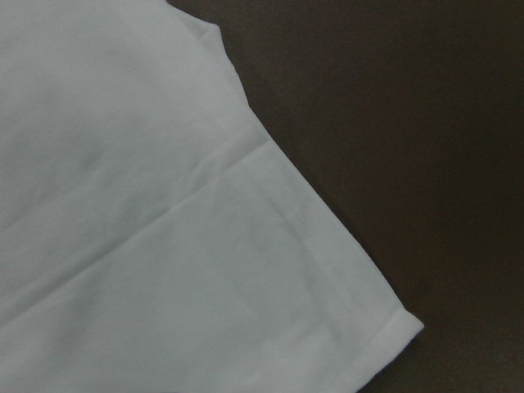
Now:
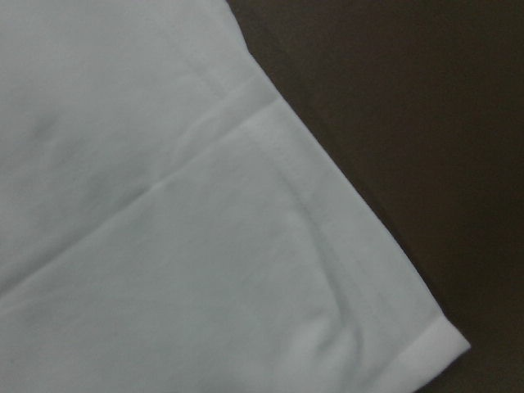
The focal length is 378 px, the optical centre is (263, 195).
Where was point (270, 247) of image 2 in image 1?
[262, 256]
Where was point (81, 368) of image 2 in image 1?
[115, 347]
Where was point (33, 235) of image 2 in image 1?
[81, 244]
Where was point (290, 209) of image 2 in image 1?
[277, 227]
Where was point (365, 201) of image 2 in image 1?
[337, 221]
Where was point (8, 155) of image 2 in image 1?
[63, 183]
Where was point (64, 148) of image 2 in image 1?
[105, 178]
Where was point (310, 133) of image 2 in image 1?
[295, 167]
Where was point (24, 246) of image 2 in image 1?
[74, 252]
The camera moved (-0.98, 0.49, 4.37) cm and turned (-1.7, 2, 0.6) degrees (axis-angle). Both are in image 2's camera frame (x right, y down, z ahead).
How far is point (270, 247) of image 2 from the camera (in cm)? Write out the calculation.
Match in image 1: (262, 256)
Lens distortion: small
With the camera's turn undone = (262, 256) rotated by (1.7, -2, -0.6) degrees = (249, 245)
Disparity in x = 249 - 270 = -21 px
Pixels from centre = 249 - 263 = -14 px
Depth = (focal length × move right - pixels from centre × move ahead) / disparity = (378 × (-0.98) - (-14) × 4.37) / (-21) = (-370.44 - (-61.18)) / (-21) = -309.26 / (-21) = 14.7 cm
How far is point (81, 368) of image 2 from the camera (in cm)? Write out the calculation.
Match in image 1: (115, 347)
Lens distortion: small
With the camera's turn undone = (115, 347) rotated by (1.7, -2, -0.6) degrees = (103, 338)
Disparity in y = 338 - 368 = -30 px
Pixels from centre = 338 - 195 = 143 px
Depth = (focal length × move down - pixels from centre × move ahead) / disparity = (378 × 0.49 - 143 × 4.37) / (-30) = (185.22 - 624.91) / (-30) = -439.69 / (-30) = 14.7 cm
